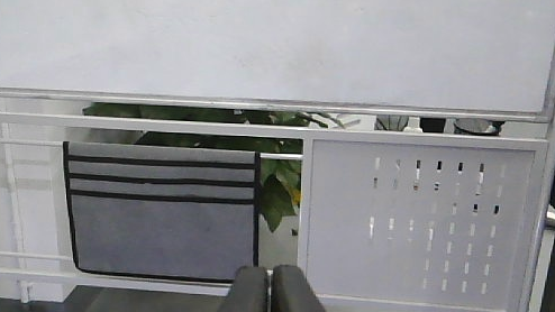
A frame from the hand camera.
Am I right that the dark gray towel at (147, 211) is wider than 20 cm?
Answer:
Yes
